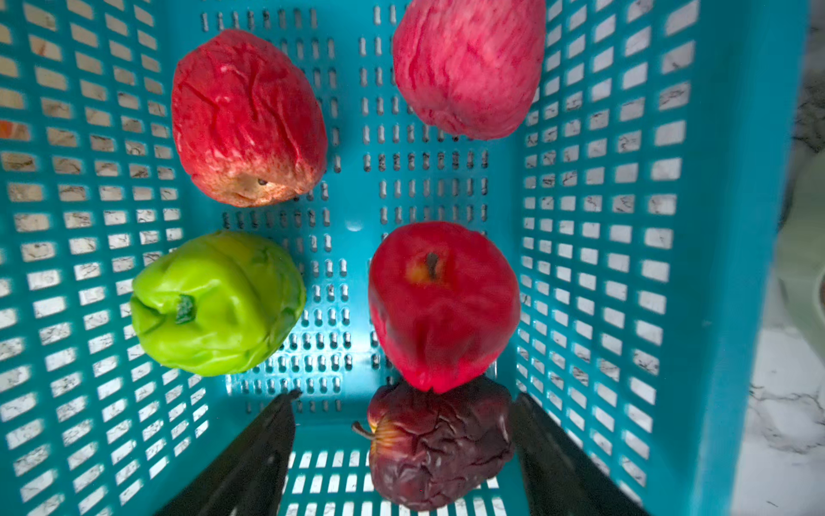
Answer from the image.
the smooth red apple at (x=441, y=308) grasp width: 2.6 in
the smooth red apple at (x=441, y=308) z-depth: 4.6 in
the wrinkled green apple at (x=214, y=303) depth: 5.1 in
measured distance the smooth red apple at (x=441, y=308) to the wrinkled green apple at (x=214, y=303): 4.0 in
